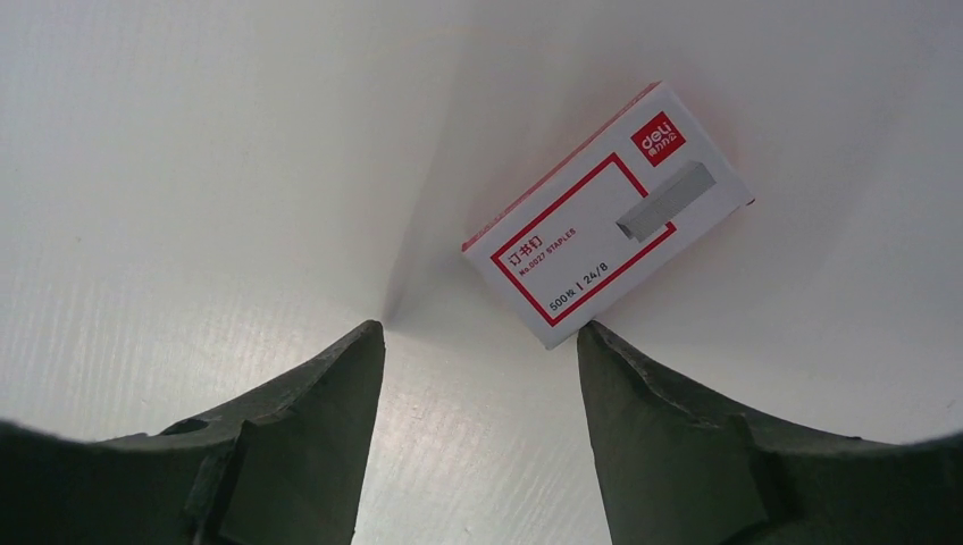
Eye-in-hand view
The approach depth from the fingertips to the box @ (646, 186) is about 1.1 centimetres.
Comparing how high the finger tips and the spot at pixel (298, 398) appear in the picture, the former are higher.
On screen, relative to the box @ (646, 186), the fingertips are lower.
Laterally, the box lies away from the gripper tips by 4.2 centimetres to the right.
